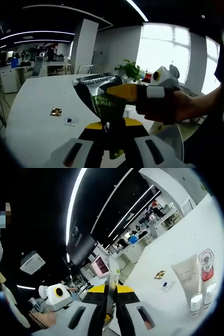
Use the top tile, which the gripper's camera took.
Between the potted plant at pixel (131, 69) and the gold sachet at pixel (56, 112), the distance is 1.0 m.
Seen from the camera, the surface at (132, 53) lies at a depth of 2.5 m.
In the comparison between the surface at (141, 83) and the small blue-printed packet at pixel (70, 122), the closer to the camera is the small blue-printed packet at pixel (70, 122).
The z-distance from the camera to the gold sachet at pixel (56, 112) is 0.3 m.
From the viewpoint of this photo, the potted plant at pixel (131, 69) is 1.0 m away.
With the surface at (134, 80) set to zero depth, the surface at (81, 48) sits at 1.4 m.
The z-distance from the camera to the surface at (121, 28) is 2.7 m.
